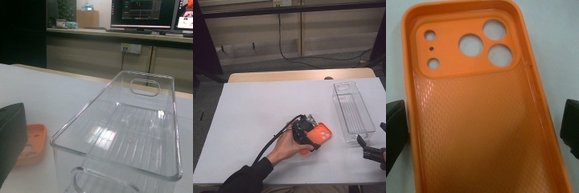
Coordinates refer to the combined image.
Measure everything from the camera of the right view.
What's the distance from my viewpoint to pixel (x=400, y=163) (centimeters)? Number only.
8.7
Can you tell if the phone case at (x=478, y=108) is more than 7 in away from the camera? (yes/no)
no
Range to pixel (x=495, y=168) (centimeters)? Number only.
9.6
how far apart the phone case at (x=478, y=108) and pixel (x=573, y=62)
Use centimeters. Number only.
7.5
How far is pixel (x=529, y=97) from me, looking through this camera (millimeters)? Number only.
111
